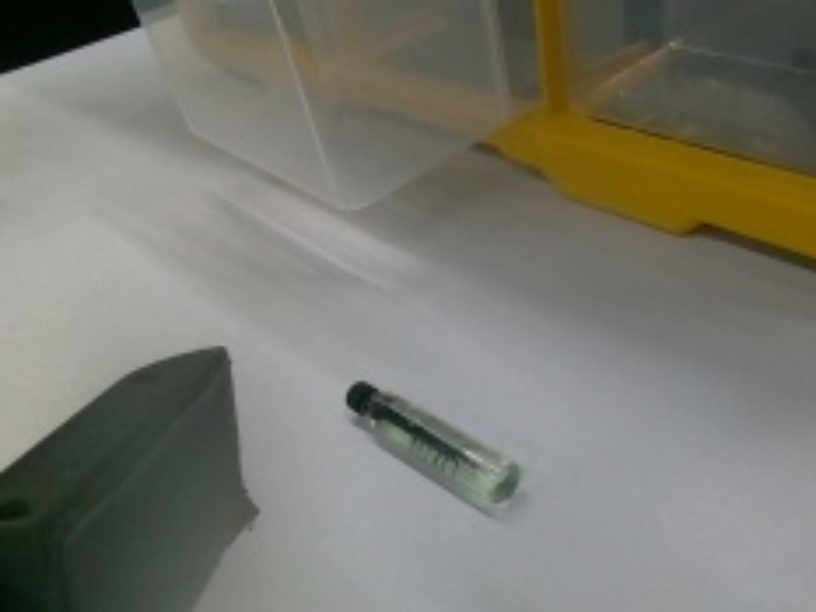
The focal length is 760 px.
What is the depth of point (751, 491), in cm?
16.4
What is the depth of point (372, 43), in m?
0.21
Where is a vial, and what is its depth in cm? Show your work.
Position in the image: (436, 445)
Opposite edges: (415, 468), (444, 420)
Size in the image = sqrt((444 - 415)**2 + (468 - 420)**2) = 56 px
Real size ~ 1.4 cm
Distance = focal length * real size / size in the image = 760 * 1.4 / 56 = 19.0 cm
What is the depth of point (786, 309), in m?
0.21
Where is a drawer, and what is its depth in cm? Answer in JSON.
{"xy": [323, 33], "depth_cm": 19.9}
